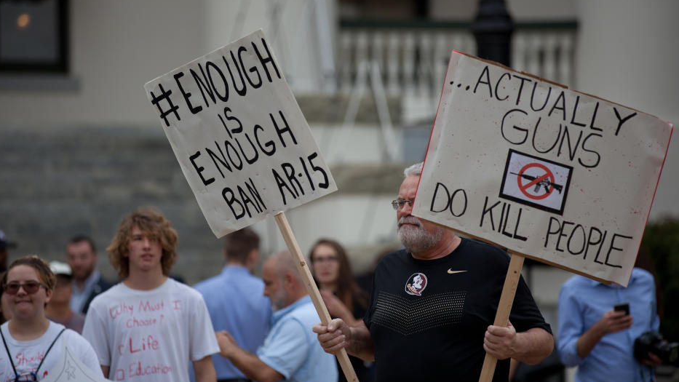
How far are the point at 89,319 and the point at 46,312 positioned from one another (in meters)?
2.81

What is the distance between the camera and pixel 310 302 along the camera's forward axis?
11726mm

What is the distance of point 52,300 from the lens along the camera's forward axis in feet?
43.0

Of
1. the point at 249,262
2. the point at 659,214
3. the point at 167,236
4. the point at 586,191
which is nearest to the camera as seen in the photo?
the point at 586,191

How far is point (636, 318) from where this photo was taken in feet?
41.2

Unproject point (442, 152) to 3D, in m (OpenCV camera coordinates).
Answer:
(0.43, -0.16, 8.44)

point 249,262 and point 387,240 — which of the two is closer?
point 249,262

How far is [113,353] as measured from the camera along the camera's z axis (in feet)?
33.9

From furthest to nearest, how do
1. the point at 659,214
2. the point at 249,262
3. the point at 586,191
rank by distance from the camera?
the point at 659,214 > the point at 249,262 > the point at 586,191

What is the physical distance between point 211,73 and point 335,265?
16.0 feet

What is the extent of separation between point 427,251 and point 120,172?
1473 cm

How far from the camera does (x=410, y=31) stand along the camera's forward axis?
2820cm

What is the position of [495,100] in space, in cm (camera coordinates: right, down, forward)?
(64, -37, 839)

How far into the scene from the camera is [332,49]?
26.8 m

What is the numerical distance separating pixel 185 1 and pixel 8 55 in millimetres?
2858

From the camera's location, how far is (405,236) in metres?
9.00

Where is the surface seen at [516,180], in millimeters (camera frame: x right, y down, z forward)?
(728, -45, 8382)

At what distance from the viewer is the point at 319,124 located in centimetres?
2167

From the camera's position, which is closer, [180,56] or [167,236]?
[167,236]

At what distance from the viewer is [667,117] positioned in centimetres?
2721

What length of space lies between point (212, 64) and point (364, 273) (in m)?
9.08

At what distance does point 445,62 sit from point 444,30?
73 centimetres
